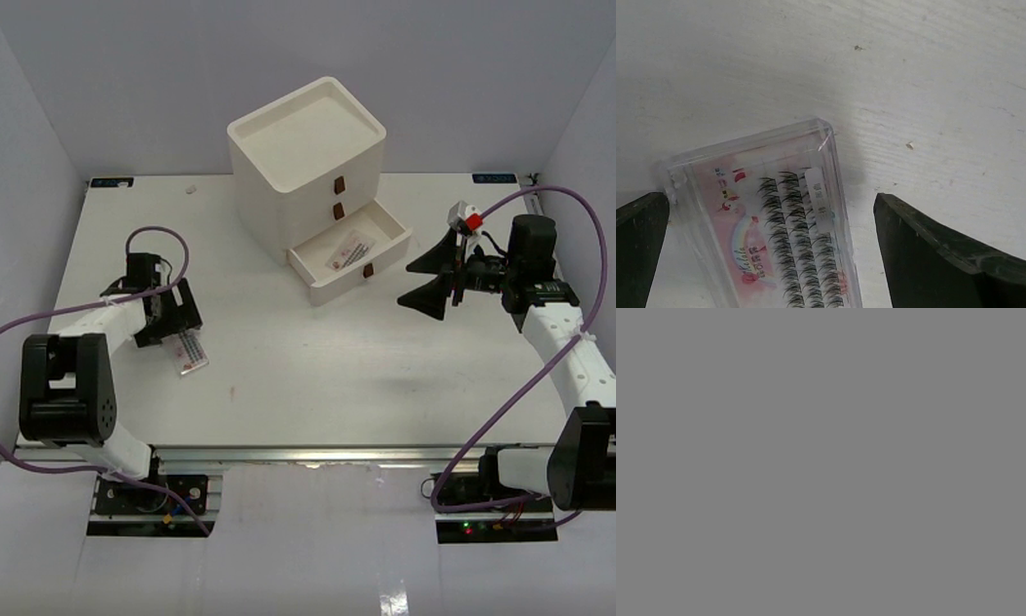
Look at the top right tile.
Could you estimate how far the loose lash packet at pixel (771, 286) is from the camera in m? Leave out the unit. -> 0.176
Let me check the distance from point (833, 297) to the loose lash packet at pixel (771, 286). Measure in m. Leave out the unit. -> 0.033
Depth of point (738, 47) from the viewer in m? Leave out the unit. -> 0.128
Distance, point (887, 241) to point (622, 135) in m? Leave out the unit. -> 0.101
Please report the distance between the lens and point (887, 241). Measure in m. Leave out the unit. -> 0.136
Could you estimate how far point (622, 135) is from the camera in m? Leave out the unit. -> 0.131
